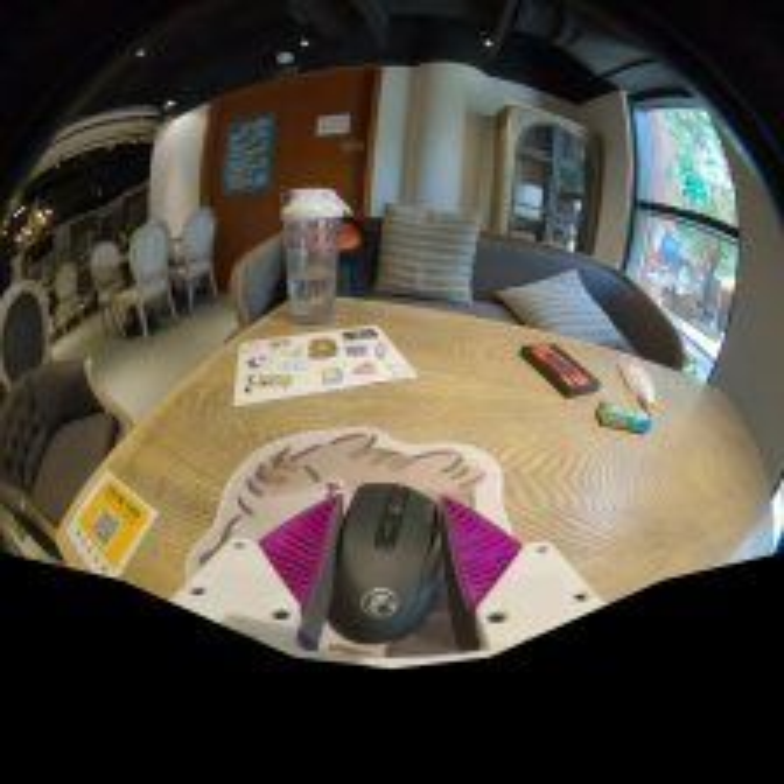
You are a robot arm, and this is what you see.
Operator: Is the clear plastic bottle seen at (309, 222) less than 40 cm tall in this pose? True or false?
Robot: True
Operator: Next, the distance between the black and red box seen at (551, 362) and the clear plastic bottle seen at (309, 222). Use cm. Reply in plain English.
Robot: Around 41.0 cm, point to point.
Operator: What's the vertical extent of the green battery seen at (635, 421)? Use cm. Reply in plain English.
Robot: Its top is 2.3 cm up.
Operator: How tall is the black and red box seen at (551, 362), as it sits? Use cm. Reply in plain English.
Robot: I'd say 1.7 cm.
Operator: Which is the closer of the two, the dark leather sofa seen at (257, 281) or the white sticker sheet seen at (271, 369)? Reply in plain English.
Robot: the white sticker sheet
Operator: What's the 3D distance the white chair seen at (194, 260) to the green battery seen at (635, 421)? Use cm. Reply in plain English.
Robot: Around 332.4 cm, point to point.
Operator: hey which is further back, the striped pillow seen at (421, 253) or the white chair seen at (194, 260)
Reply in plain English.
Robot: The white chair is farther.
